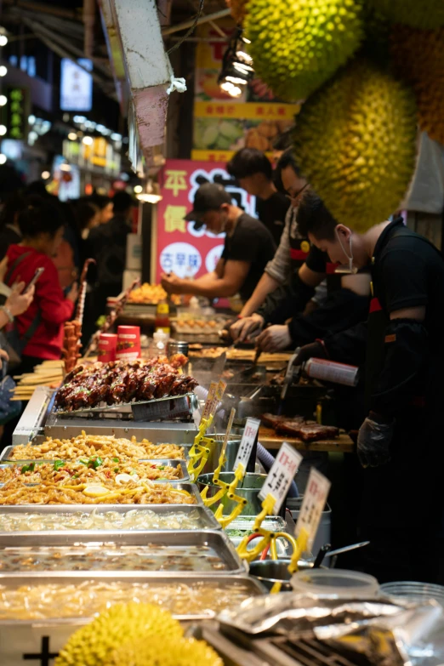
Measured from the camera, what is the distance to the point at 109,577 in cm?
224

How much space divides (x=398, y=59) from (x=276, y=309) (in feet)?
15.9

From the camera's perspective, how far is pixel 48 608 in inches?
80.1

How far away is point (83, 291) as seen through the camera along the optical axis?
737 cm

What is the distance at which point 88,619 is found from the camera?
1.85 m

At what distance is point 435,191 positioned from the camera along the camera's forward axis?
19.6 feet

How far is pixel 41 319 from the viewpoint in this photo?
7246 mm

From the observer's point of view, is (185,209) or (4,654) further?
(185,209)

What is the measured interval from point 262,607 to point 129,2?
7.55 feet

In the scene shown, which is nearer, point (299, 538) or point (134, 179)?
point (299, 538)

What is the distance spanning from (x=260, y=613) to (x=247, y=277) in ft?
21.8

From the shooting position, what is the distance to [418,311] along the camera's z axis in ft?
12.8

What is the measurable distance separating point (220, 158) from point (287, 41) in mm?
9355

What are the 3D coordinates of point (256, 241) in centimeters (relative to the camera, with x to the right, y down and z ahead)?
(35, -92, 781)

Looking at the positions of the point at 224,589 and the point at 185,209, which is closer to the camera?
the point at 224,589

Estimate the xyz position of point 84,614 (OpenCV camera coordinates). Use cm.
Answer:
(-35, 71, 196)

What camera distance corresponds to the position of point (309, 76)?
1.55 m

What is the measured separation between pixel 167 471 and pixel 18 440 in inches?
40.1

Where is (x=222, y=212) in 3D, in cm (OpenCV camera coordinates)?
(0, -125, 809)

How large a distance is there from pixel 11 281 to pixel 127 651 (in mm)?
5845

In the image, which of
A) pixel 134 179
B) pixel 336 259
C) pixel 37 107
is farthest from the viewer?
pixel 134 179

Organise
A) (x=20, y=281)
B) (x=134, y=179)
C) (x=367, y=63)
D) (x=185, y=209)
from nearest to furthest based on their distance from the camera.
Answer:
(x=367, y=63), (x=20, y=281), (x=185, y=209), (x=134, y=179)

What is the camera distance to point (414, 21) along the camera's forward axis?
1.50m
